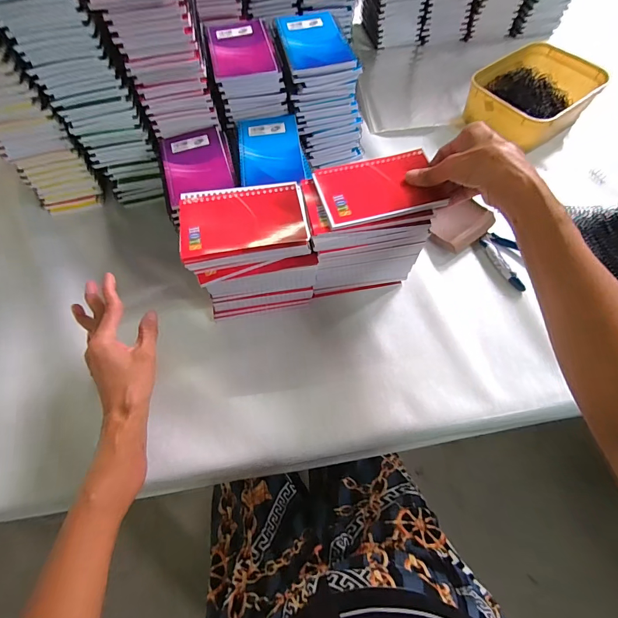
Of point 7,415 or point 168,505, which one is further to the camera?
point 168,505

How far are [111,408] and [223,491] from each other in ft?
1.007

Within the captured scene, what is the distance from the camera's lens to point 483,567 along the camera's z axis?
1.107m

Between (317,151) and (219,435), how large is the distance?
18.25 inches

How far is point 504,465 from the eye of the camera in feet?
3.818

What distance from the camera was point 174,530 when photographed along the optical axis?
111.6 centimetres

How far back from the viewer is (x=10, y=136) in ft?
1.492

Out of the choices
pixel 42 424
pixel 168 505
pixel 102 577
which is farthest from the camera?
pixel 168 505

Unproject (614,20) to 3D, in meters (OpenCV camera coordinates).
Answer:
(0.692, -0.655, 0.839)

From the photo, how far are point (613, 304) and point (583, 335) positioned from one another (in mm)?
30

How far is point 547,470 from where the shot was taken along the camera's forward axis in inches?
43.47

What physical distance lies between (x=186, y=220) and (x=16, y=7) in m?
0.268

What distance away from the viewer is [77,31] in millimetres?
381

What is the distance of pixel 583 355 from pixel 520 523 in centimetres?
111.4

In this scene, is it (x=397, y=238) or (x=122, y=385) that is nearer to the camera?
(x=122, y=385)

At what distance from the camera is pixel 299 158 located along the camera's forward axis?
467 millimetres

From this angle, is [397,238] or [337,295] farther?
[337,295]

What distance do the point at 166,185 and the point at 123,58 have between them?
0.483ft

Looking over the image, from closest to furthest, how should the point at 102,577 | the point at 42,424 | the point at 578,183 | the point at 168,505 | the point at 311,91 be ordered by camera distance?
the point at 102,577 < the point at 42,424 < the point at 311,91 < the point at 578,183 < the point at 168,505

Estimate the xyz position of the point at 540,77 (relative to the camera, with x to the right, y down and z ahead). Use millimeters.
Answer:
(403, -405, 640)

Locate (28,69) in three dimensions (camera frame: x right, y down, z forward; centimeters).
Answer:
(-32.2, -27.4, 39.9)

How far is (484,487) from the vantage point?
117.0 cm

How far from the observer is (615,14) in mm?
845
